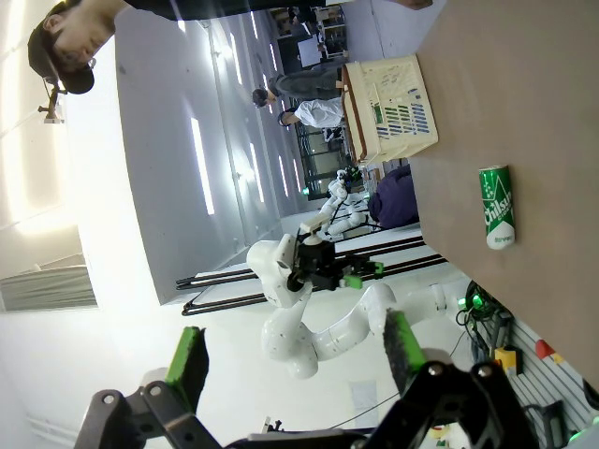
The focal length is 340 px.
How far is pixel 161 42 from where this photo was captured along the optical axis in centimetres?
294.9

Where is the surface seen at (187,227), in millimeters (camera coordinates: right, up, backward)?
(-1042, 23, -3025)

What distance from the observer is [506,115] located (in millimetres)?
440

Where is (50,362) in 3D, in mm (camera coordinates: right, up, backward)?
(-2544, -1353, -2546)

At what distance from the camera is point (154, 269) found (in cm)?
243.5

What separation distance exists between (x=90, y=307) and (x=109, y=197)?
42.56 inches

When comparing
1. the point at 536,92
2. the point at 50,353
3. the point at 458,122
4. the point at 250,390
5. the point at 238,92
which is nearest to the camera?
the point at 536,92

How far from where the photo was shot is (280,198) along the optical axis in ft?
19.573

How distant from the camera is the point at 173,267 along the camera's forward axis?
2691 mm

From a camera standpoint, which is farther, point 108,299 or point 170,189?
point 170,189

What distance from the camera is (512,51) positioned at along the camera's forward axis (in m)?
0.362

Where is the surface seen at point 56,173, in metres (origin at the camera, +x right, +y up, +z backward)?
(-2.845, 0.665, -3.167)

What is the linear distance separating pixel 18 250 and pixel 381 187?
4.387 meters

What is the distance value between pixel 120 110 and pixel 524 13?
2665 millimetres

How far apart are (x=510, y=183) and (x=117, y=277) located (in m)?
2.697

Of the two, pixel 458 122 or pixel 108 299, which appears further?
pixel 108 299

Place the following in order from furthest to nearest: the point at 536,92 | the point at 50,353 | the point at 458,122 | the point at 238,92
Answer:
the point at 238,92 → the point at 50,353 → the point at 458,122 → the point at 536,92

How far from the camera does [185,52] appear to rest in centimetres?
344.7

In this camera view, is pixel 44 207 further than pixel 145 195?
Yes

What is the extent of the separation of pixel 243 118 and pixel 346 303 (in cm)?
393.0

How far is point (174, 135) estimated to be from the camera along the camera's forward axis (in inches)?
118.96

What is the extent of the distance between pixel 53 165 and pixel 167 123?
64.21 inches

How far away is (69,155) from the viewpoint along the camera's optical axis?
2.303m
